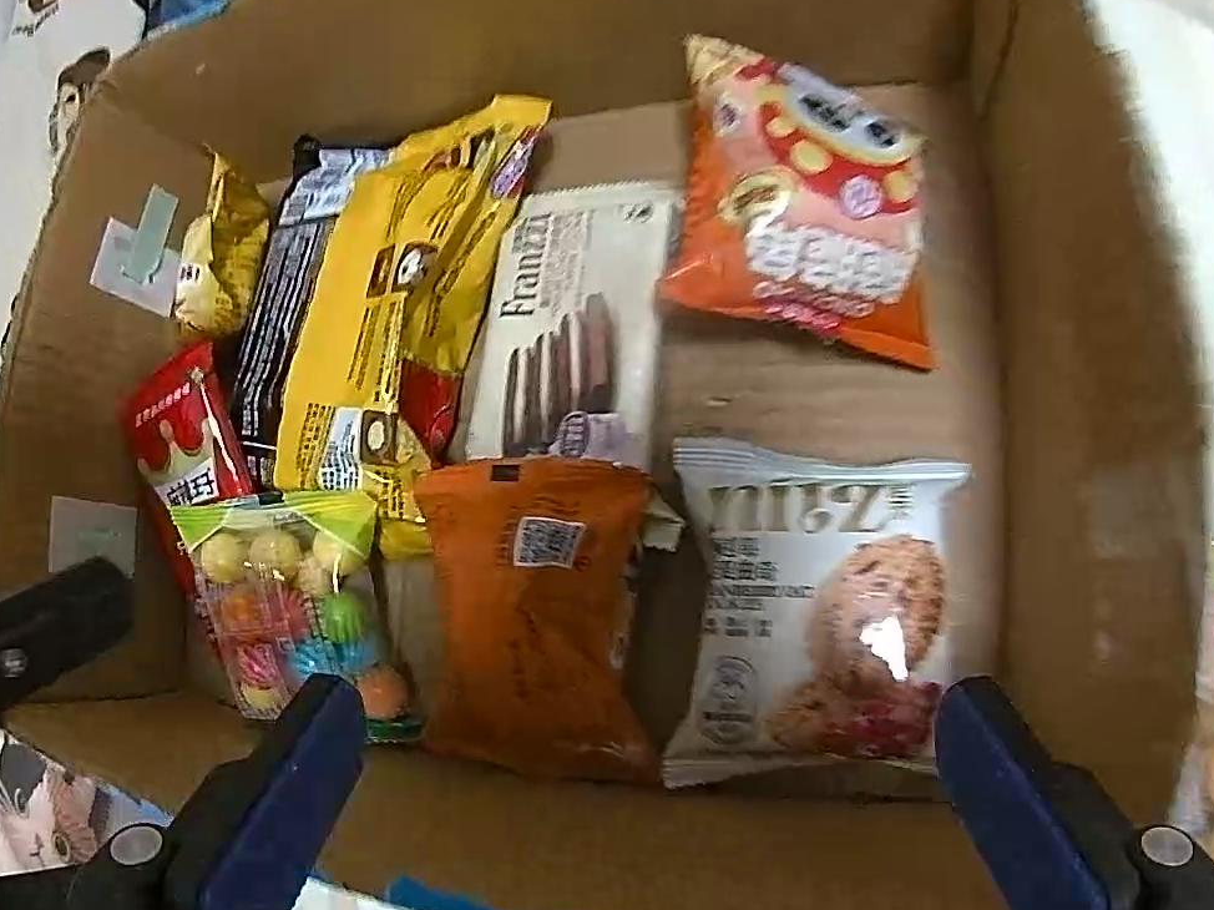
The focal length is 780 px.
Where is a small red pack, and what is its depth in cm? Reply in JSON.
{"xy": [178, 420], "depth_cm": 26.1}
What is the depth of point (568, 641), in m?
0.220
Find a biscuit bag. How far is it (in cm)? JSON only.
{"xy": [823, 657], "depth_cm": 21.3}
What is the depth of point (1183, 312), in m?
0.117
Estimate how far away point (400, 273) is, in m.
0.250
